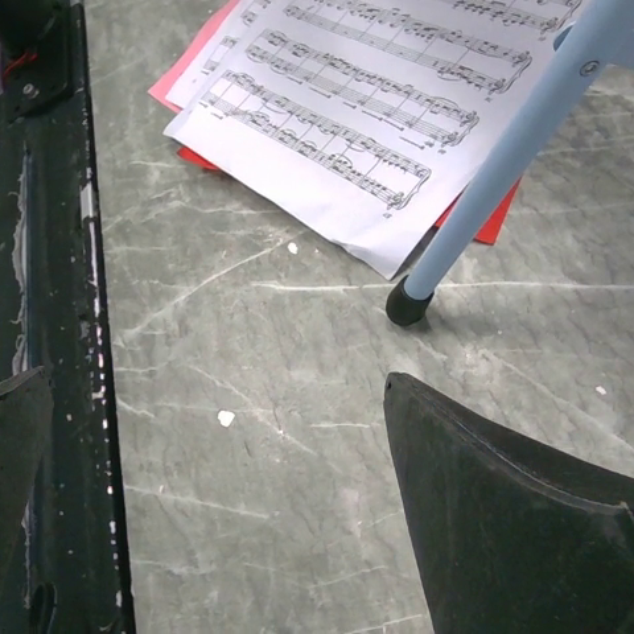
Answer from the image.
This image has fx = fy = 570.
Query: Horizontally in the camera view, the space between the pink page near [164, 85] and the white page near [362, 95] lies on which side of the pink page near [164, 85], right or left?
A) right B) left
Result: A
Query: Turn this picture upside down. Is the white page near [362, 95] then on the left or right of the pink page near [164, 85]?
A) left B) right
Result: A
